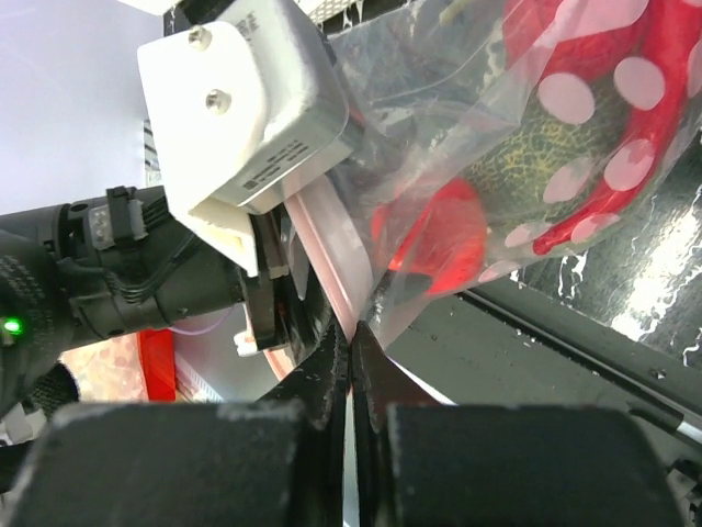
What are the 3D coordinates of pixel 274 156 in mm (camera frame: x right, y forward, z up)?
(-19, 100, 26)

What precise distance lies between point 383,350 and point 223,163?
5.9 cm

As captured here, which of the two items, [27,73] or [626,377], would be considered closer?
[626,377]

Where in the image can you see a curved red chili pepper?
[620,181]

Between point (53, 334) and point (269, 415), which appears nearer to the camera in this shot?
point (269, 415)

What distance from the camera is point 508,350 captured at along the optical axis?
41.9 cm

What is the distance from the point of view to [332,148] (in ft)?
0.34

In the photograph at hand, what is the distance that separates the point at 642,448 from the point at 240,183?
3.67 inches

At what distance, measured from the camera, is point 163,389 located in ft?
3.12

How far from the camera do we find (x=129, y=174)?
0.79m

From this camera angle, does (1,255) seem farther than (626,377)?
No

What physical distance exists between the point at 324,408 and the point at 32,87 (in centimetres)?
77.4

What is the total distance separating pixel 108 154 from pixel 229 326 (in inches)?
14.53

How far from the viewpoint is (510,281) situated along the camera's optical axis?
0.41 meters

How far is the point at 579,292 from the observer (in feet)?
1.20

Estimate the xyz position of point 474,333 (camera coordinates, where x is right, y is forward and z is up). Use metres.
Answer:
(0.121, 0.438, -0.066)

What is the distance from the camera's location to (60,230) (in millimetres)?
163

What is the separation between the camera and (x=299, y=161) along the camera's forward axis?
0.10m
